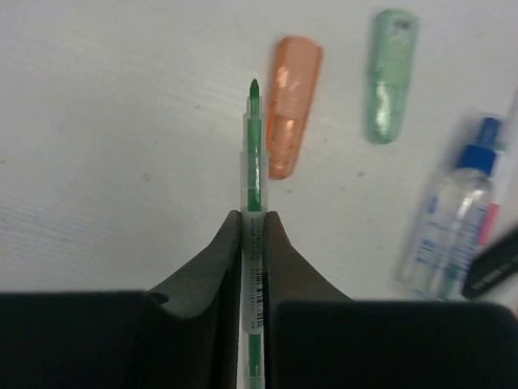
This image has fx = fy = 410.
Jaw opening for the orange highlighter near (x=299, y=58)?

0.026 meters

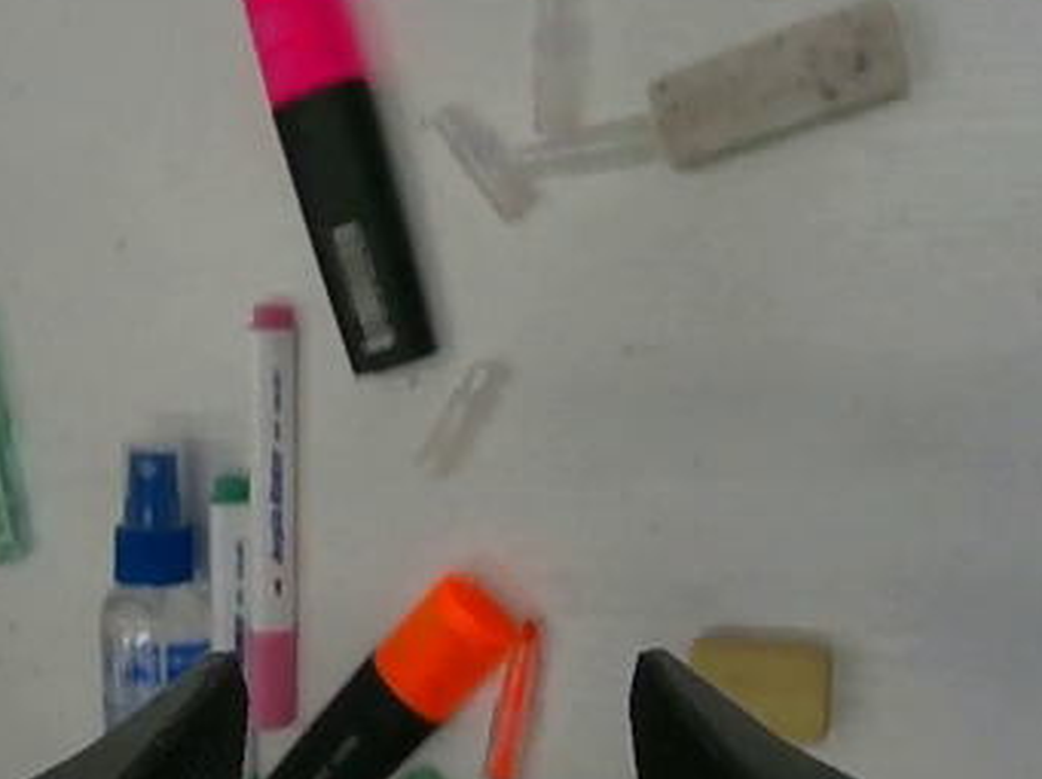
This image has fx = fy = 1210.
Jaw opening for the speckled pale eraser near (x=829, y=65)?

0.021 meters

